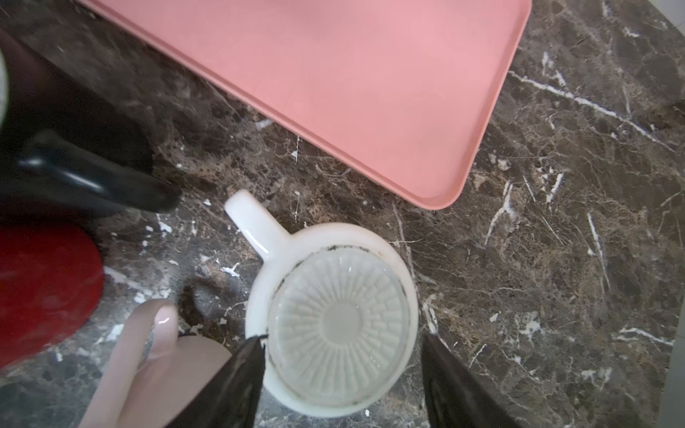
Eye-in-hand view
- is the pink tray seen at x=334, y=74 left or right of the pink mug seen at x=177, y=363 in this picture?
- Right
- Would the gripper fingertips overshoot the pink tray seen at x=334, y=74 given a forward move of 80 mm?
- No
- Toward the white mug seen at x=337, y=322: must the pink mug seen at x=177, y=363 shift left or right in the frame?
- Right
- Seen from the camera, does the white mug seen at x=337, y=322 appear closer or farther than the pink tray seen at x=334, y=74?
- Closer
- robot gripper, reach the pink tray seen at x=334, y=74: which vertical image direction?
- Up
